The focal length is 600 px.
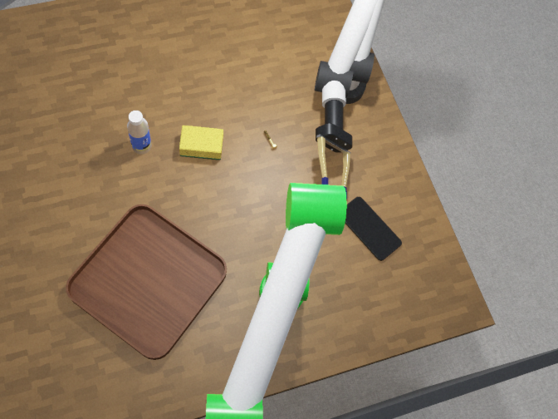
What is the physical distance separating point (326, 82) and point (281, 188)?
0.894ft

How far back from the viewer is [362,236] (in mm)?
1388

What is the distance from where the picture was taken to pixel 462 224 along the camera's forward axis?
211.8 cm

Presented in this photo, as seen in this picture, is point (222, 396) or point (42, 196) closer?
point (222, 396)

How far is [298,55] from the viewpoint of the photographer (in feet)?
5.15

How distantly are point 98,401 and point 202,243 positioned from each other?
15.39 inches

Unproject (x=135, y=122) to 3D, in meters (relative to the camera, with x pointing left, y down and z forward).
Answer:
(0.313, -0.190, 1.292)

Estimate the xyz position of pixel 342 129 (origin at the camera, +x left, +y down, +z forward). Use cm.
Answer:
(-14.7, -18.5, 138.8)

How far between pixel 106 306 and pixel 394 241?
663mm

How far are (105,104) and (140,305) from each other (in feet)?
1.69

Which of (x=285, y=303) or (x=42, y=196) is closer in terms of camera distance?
(x=285, y=303)

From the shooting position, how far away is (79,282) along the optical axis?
1.28m

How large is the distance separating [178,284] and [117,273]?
0.14 meters

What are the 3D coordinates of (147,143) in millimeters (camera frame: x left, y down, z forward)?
(307, -154, 1380)

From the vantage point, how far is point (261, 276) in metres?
1.33

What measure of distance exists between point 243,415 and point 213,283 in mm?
479

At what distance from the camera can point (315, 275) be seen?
1.35 metres

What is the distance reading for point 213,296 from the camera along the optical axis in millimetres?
1304

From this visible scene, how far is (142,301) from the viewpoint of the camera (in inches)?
50.33

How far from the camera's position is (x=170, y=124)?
4.760ft
